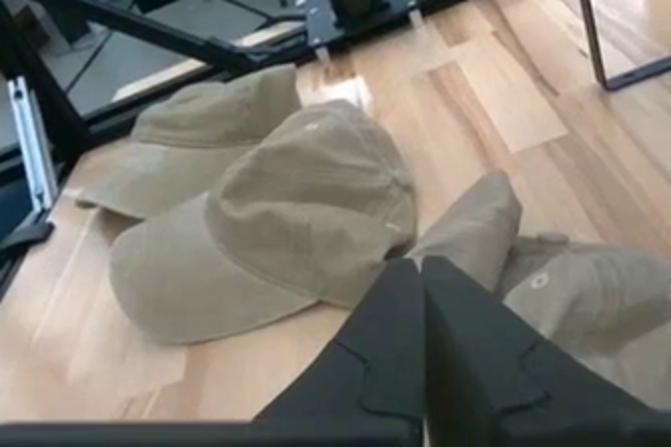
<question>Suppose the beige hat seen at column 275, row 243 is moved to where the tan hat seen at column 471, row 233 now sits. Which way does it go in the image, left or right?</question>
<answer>right</answer>
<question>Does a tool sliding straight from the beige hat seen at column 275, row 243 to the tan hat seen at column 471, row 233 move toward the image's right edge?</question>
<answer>yes</answer>
